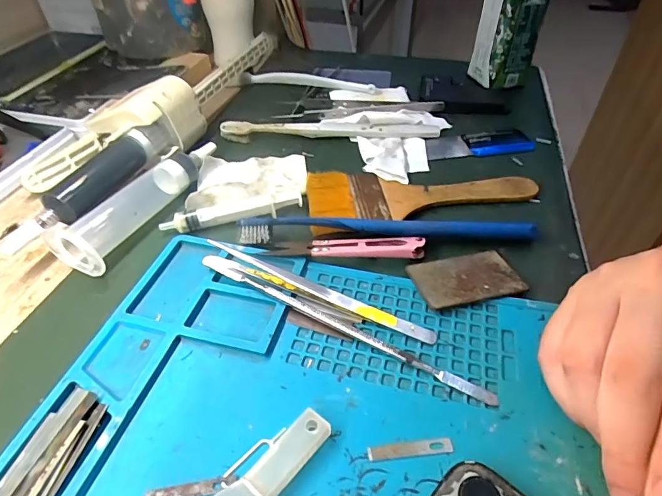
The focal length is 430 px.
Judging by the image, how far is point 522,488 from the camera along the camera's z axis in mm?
172

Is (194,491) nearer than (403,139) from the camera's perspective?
Yes

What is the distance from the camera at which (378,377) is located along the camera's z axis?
209mm

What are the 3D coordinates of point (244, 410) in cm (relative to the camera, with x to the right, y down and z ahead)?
(-3.9, 7.4, 19.8)

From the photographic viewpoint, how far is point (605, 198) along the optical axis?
3.084 ft

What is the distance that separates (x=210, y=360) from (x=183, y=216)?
10.7 centimetres

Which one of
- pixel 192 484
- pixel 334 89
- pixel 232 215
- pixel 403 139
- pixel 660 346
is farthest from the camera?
pixel 334 89

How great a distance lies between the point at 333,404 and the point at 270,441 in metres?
0.032

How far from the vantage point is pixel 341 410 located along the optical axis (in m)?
0.197

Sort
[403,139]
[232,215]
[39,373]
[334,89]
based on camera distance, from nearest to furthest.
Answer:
[39,373] → [232,215] → [403,139] → [334,89]

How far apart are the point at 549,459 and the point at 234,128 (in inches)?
12.36

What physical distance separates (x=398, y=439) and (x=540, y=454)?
59mm

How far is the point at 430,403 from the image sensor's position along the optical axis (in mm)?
199

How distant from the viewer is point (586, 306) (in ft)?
0.616

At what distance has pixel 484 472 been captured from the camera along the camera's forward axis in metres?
0.170

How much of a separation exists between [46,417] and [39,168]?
0.197m

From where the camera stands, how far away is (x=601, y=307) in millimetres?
181

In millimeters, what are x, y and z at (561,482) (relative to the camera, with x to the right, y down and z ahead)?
(92, 93, 173)

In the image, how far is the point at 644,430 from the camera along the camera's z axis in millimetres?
150

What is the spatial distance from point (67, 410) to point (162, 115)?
0.216m

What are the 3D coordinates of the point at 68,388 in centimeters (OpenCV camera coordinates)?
(-12.2, 6.5, 20.3)

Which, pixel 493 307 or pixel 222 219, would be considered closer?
pixel 493 307

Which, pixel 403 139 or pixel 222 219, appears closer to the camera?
pixel 222 219
